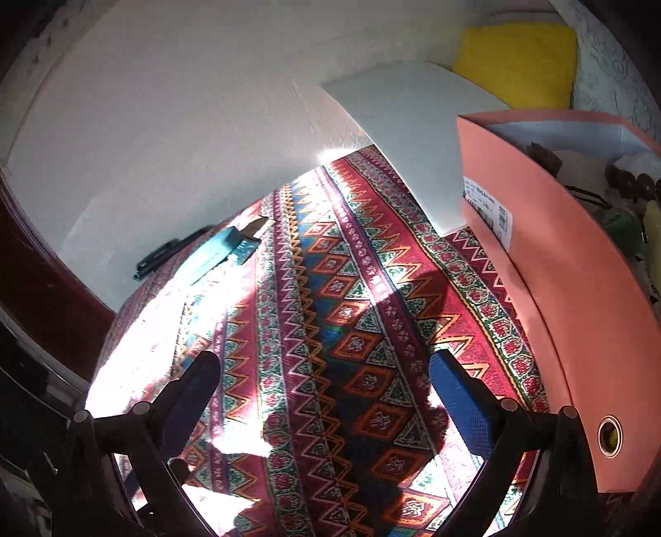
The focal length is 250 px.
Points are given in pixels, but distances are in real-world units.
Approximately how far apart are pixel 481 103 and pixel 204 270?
1.968ft

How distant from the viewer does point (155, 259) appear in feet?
2.22

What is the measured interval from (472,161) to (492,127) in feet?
0.17

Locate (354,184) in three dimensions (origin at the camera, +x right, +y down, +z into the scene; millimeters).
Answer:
(51, -163, 408)

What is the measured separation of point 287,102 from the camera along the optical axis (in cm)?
50.9

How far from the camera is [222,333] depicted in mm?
307

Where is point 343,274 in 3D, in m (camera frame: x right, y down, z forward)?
(0.021, -0.007, 0.282)

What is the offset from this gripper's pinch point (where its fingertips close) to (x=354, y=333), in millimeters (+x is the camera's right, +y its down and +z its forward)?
(26, 11, 97)

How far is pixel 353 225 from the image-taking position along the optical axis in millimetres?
334

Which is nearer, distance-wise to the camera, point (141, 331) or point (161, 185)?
point (141, 331)

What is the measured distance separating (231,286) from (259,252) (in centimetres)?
6.9

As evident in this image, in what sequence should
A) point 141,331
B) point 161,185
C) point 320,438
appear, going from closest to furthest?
1. point 320,438
2. point 141,331
3. point 161,185

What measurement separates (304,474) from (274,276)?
243 mm

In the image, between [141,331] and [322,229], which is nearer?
[322,229]

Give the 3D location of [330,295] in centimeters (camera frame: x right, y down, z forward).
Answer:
(0.7, 1.5, 26.9)

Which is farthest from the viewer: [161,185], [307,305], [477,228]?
[161,185]

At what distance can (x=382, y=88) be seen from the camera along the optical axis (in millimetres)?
402

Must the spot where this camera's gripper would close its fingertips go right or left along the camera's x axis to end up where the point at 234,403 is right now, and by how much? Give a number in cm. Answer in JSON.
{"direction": "left", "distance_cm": 9.3}

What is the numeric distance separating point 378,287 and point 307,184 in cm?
34.6

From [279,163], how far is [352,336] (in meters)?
0.55

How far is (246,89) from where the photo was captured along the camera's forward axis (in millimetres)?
463

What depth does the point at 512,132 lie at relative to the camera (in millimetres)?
167

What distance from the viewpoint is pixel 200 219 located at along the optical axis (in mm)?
667

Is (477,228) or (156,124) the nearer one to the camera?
(477,228)

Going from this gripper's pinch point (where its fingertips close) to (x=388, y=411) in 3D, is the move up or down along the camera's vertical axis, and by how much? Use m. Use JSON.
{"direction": "down", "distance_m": 0.059}

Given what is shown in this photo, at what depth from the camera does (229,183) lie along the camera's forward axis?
62.0 centimetres

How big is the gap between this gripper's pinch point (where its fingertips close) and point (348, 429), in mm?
87
